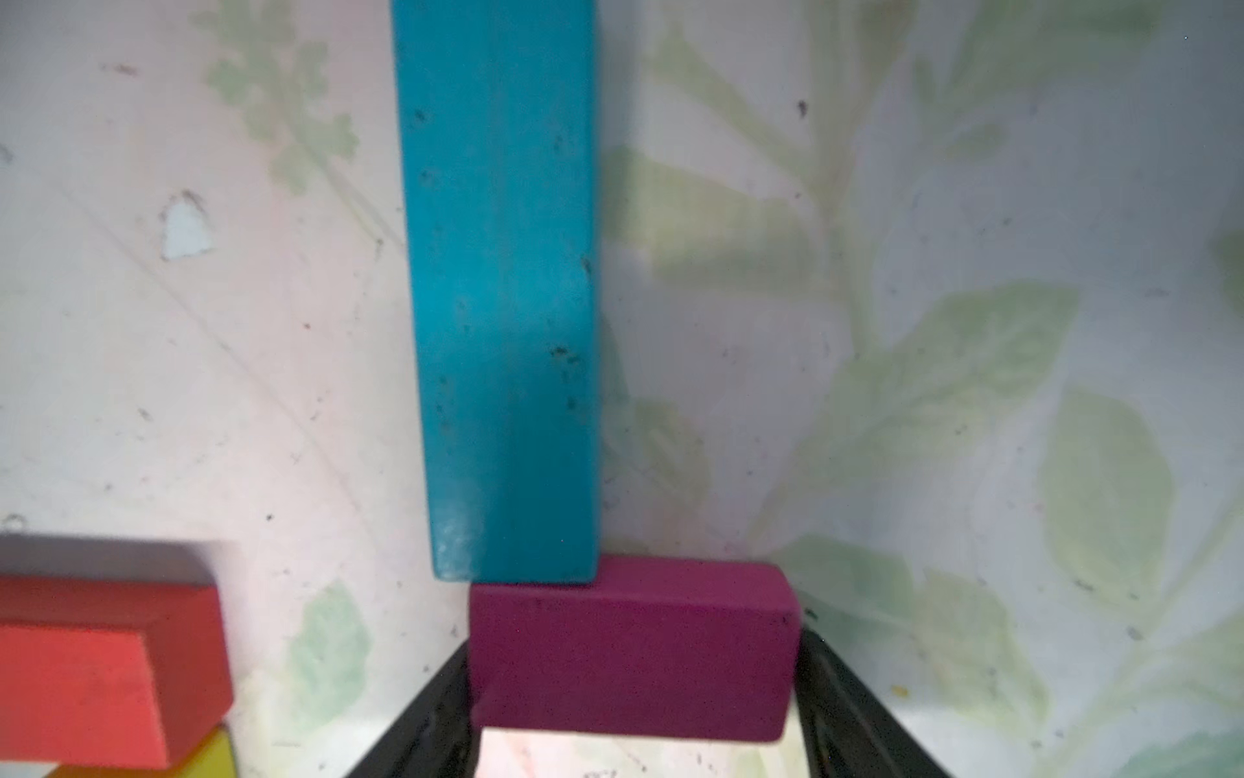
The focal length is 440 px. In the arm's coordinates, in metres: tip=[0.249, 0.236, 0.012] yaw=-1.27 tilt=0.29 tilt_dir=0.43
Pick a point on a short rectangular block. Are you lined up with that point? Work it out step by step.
Short rectangular block: at (628, 657)
Spot straight below the gripper: (627, 648)
Gap right in the image ≈ 0.001 m
Gap up in the image ≈ 0.011 m, after correcting for the viewing angle (in raw pixels, the point is below the landing spot)
Image right, in the arm's axes = (cos(yaw), sin(yaw)) = (cos(-1.27), sin(-1.27)) = (0.296, -0.955)
Image up, in the arm's axes = (-sin(yaw), cos(yaw)) = (0.955, 0.296)
Move = gap right × image right + gap up × image up = 0.001 × (0.296, -0.955) + 0.011 × (0.955, 0.296) = (0.011, 0.002) m
Target = tip + move = (0.249, 0.236) + (0.011, 0.002) = (0.260, 0.238) m
Distance to move = √(0.011² + 0.002²) = 0.011 m
Lined up (within 0.02 m)? 0.011 < 0.02, so yes
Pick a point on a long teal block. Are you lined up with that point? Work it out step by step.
Long teal block: at (503, 288)
Spot straight below the gripper: (627, 648)
Gap right in the image ≈ -0.020 m
Gap up in the image ≈ 0.071 m
Image right, in the arm's axes = (cos(yaw), sin(yaw)) = (cos(-1.27), sin(-1.27)) = (0.296, -0.955)
Image up, in the arm's axes = (-sin(yaw), cos(yaw)) = (0.955, 0.296)
Move = gap right × image right + gap up × image up = -0.020 × (0.296, -0.955) + 0.071 × (0.955, 0.296) = (0.062, 0.040) m
Target = tip + move = (0.249, 0.236) + (0.062, 0.040) = (0.311, 0.276) m
Distance to move = √(0.062² + 0.040²) = 0.074 m
Lined up (within 0.02 m)? 0.074 ≥ 0.02, so no
